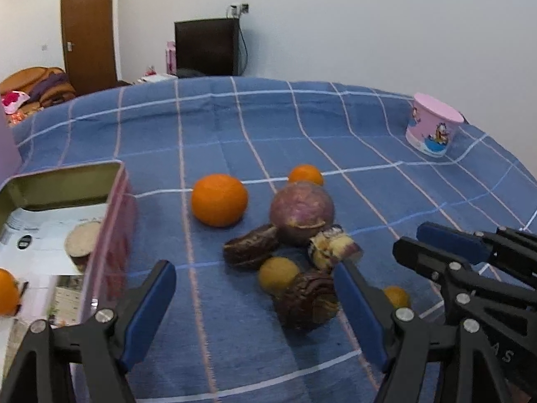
(1) In a selfie-style mirrored version of this photo, is the pink tin near (434,122) on the left side?
Solution: yes
(2) To nest the orange near (218,195) onto the purple round fruit near (303,208), which horizontal direction must the orange near (218,195) move as the camera sees it: left or right?
Solution: right
(3) Does moving the pink tin near (434,122) to the image centre require decreasing its x-coordinate?
Solution: yes
